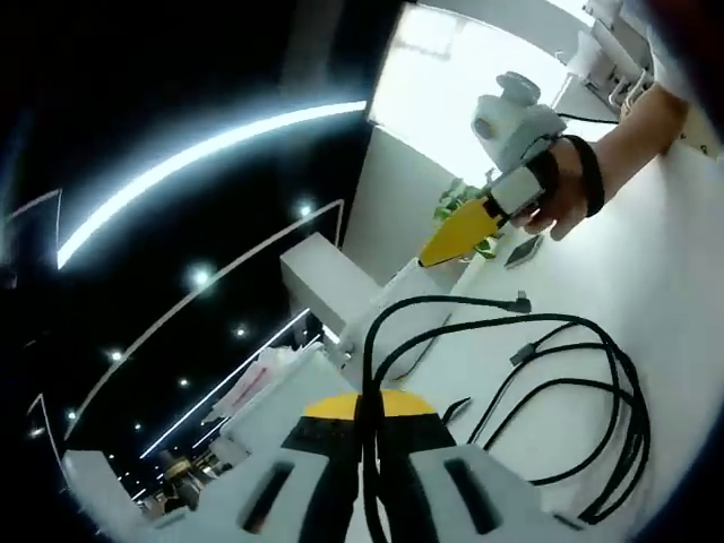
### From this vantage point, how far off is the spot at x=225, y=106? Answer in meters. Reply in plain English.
Relative to the camera, the spot at x=225, y=106 sits at a depth of 1.379 meters.

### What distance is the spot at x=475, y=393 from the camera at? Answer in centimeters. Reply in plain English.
The distance from the camera to the spot at x=475, y=393 is 26.9 centimeters.

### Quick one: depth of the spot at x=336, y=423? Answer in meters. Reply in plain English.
The range from the camera to the spot at x=336, y=423 is 0.073 meters.

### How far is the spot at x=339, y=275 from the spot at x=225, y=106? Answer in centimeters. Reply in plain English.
From the spot at x=339, y=275 to the spot at x=225, y=106 it is 251.0 centimeters.

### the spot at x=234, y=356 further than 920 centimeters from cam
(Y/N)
N.

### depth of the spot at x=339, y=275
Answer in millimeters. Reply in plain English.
The spot at x=339, y=275 is at a depth of 3254 millimeters.

